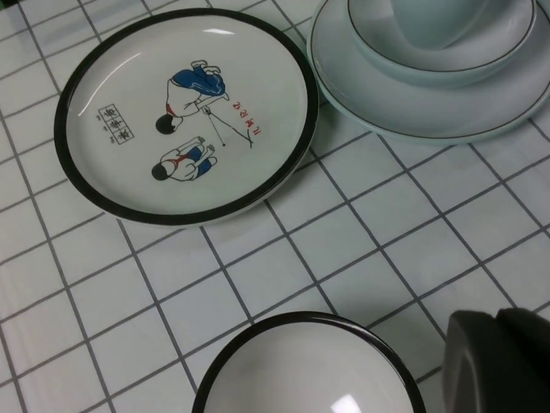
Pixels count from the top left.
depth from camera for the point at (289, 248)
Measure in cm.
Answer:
36.7cm
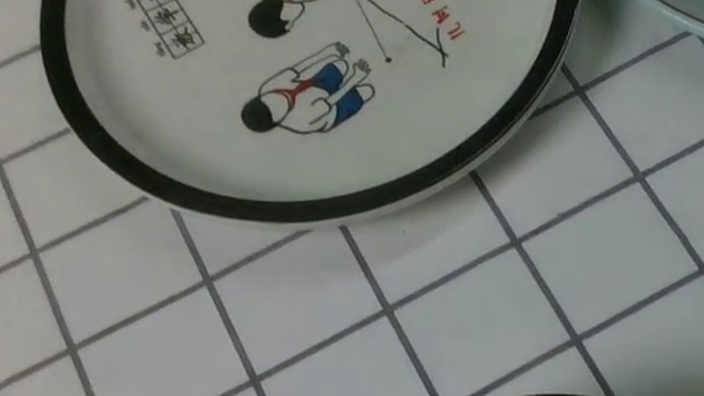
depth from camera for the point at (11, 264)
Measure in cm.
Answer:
39.3cm
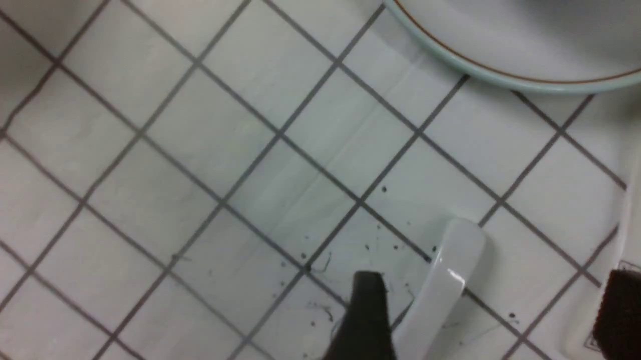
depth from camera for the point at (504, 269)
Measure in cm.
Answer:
20.5cm
